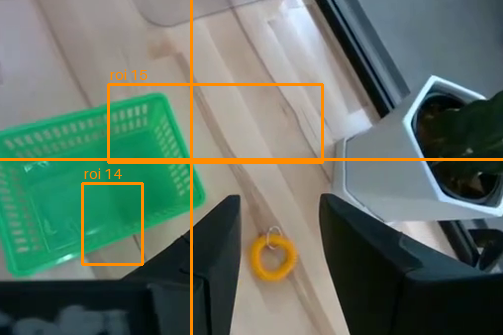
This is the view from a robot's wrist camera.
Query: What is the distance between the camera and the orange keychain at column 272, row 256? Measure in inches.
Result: About 13.9 in.
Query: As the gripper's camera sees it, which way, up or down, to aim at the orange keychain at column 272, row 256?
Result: Down.
